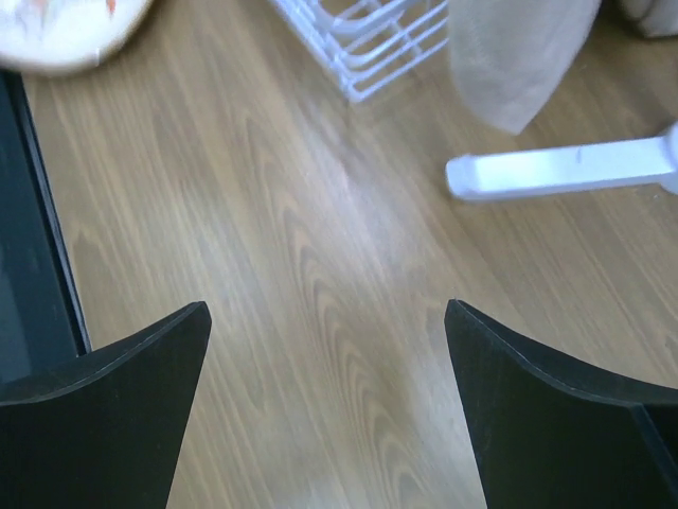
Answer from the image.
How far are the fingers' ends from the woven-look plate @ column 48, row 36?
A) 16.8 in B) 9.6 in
A)
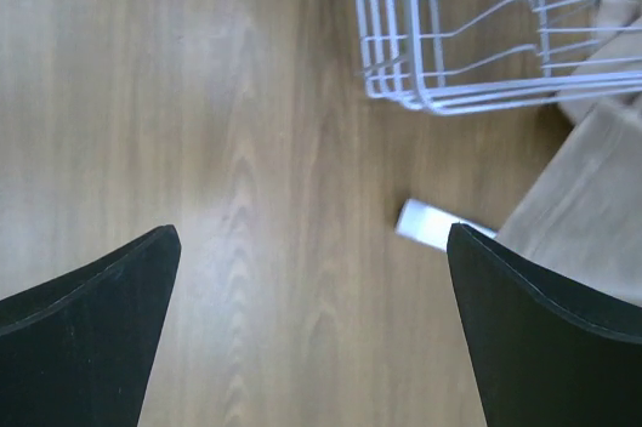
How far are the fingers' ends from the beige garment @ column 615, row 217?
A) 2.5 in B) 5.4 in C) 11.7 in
B)
